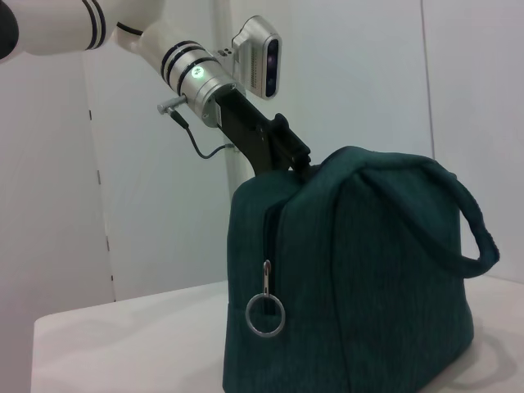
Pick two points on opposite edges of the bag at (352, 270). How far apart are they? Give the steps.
Real span ≈ 20.5 cm
Edges: (228, 270), (488, 270)
Span in pixels = 488 − 228 = 260 px
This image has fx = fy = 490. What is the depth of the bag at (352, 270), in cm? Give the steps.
Depth = focal length × real span / span in pixels = 490 × 20.5 / 260 = 38.6 cm
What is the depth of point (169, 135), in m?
1.365
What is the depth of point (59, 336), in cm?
61.2
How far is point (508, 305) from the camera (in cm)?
57.4
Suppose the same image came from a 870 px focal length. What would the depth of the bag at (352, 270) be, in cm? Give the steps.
Depth = focal length × real span / span in pixels = 870 × 20.5 / 260 = 68.6 cm
